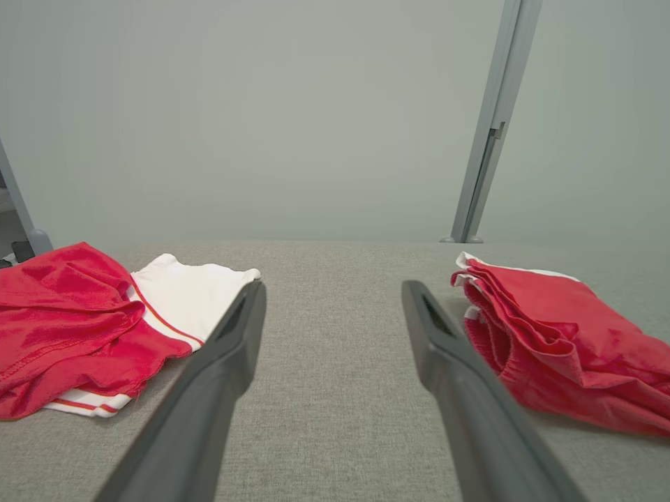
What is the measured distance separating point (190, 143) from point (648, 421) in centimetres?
77.5

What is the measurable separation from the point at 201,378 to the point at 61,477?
0.741 ft

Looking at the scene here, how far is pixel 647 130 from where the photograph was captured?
0.70 m

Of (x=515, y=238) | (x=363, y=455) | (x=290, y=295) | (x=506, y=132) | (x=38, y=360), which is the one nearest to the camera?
(x=363, y=455)

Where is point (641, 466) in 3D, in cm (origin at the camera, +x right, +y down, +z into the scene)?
(20.6, 14.5, 20.8)

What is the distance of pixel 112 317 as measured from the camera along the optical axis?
29.5cm

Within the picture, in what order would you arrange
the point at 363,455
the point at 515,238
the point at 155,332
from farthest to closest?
the point at 515,238 > the point at 155,332 > the point at 363,455

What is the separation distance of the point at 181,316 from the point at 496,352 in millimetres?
280

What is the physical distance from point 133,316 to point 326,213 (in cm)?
51.5

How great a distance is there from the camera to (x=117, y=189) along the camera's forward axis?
2.440 ft

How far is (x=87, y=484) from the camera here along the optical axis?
0.648ft

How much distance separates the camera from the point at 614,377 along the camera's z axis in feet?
0.67

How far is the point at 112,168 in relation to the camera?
72.2cm

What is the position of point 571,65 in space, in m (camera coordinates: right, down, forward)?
(0.456, -0.359, 0.648)

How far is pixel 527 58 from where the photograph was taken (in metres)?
0.65

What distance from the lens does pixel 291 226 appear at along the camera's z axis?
0.80 metres

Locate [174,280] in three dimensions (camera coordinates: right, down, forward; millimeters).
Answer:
(-176, 33, 379)

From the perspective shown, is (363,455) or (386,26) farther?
(386,26)

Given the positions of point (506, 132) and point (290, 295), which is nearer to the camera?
point (290, 295)

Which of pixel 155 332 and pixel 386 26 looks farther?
pixel 386 26

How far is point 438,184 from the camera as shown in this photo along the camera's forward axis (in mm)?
756

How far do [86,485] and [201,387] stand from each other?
0.702ft

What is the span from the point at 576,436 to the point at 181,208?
776 mm
